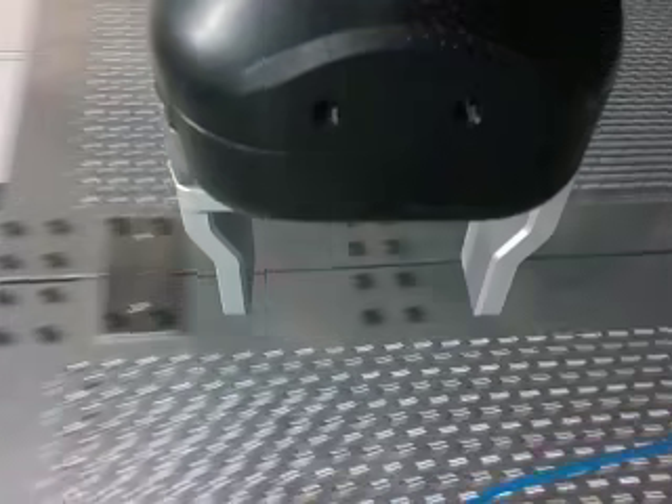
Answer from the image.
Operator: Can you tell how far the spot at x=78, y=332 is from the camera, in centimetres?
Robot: Approximately 40.1 cm
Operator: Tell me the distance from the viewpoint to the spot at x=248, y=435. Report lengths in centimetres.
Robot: Approximately 37.3 cm
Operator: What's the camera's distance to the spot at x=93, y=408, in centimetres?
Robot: Approximately 37.2 cm
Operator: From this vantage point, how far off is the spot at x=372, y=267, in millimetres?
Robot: Approximately 462 mm
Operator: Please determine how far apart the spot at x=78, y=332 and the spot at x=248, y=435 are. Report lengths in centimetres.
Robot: Approximately 12.9 cm
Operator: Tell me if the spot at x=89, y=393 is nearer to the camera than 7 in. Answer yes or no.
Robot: No
